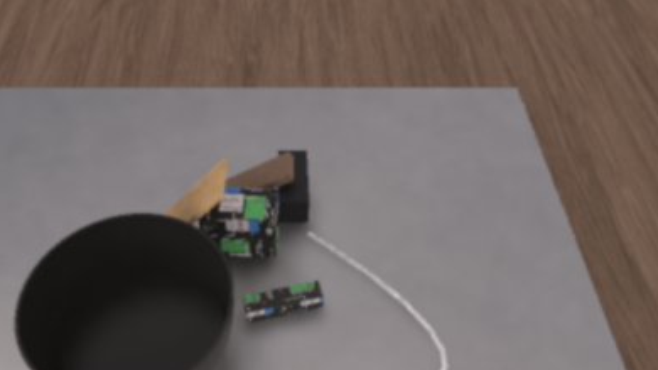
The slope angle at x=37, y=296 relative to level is 84 degrees.
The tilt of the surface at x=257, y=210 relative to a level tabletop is 0 degrees.
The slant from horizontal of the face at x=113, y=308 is 0 degrees.
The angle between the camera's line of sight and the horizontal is 49 degrees.
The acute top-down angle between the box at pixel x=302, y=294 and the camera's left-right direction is 16 degrees.
